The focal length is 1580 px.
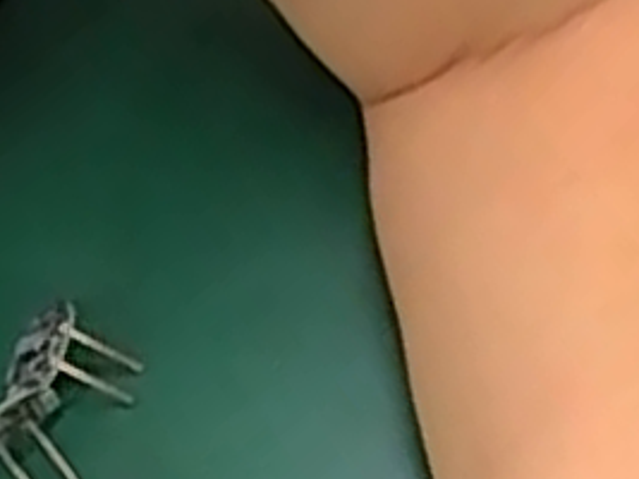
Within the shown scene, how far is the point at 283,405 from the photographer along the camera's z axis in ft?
1.135

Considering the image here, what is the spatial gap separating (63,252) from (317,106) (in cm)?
6.6

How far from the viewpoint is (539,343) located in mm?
285

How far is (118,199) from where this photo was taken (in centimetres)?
36.4

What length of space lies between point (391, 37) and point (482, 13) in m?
0.026

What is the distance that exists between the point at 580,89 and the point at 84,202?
123mm

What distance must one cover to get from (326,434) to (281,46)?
0.088m

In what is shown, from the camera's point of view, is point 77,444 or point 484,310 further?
point 77,444

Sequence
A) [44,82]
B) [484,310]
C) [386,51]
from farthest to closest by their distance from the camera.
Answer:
[44,82] → [386,51] → [484,310]

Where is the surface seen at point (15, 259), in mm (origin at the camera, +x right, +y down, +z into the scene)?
(-68, 5, 363)

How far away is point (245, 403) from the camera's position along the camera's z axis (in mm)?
348

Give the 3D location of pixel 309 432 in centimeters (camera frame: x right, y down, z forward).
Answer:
(-0.2, 4.2, 34.3)

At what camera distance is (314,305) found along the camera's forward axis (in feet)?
1.149

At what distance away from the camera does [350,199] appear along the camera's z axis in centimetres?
35.4

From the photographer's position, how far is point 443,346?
1.036 ft

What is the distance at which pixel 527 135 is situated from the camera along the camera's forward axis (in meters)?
0.303

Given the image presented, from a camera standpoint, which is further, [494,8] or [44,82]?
[44,82]

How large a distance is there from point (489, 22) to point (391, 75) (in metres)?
0.035

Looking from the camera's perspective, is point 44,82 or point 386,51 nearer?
point 386,51

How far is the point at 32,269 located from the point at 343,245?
0.232ft

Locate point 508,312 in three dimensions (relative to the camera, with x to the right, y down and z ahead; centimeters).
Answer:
(3.6, 1.4, 29.6)

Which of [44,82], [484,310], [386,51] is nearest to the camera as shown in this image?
[484,310]

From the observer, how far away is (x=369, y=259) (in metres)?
0.350
